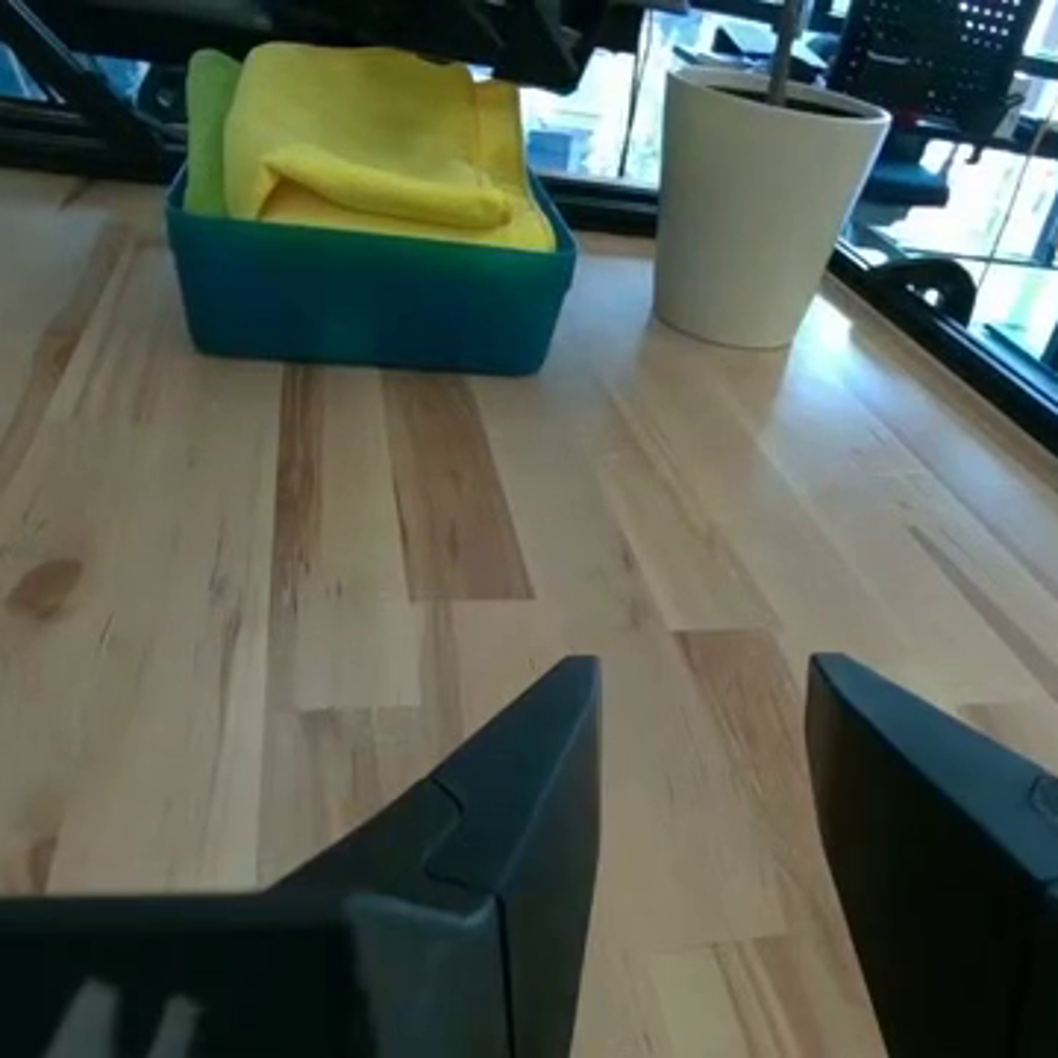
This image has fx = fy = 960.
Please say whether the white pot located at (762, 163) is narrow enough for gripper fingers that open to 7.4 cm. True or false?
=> false
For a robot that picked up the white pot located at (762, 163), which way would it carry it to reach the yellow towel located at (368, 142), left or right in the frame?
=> left
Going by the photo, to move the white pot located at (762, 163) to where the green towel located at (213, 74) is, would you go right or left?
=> left
